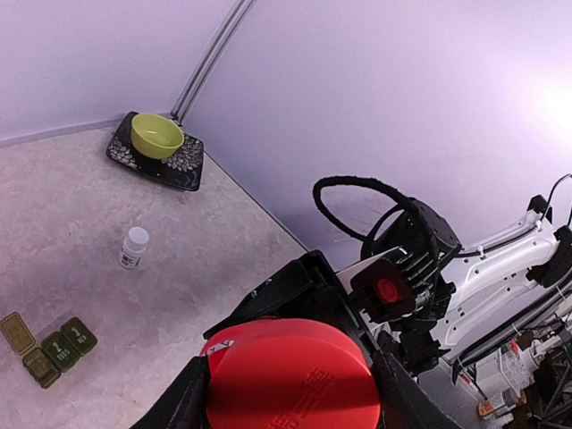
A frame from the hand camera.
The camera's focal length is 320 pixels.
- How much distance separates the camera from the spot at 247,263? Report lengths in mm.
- 559 mm.
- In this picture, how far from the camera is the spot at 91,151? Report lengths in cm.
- 49.9 cm.
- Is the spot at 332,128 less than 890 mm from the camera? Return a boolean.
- True
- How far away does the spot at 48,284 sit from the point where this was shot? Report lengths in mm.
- 306 mm.
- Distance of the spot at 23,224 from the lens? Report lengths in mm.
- 327 mm.
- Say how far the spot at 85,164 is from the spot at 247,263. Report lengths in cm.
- 34.3 cm.
